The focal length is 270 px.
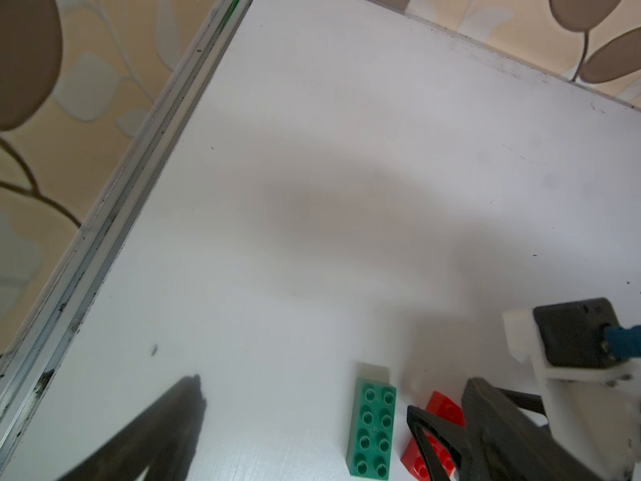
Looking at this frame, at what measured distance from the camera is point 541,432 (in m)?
0.065

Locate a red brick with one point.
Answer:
(443,410)

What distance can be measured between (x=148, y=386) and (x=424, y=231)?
28.8cm

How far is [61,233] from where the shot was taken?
267 mm

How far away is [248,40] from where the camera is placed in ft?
1.088

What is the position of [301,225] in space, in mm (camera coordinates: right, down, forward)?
(-19, -15, 277)

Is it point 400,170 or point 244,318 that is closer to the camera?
point 244,318

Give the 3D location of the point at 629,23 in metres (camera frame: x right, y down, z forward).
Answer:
(0.388, -0.255, 0.316)

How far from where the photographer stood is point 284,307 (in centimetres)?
25.5

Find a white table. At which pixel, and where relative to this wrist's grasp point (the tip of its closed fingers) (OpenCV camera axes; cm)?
(324, 209), offset (0.0, -8.1, 18.8)

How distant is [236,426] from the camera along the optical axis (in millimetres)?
228

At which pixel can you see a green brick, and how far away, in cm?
(371, 430), 21.9 cm

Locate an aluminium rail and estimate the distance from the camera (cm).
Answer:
(87, 250), 27.6 cm

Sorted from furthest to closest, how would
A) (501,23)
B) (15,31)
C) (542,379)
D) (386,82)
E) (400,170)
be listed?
(501,23), (386,82), (400,170), (15,31), (542,379)

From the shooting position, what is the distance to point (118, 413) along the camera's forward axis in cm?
22.5

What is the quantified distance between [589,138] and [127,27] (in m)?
0.559

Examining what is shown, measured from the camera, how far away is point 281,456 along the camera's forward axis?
22.6 centimetres

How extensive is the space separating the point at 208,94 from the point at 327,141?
5.59 inches

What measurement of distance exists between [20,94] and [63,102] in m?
0.030

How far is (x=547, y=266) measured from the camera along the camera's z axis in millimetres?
290

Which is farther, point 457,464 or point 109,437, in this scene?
point 109,437
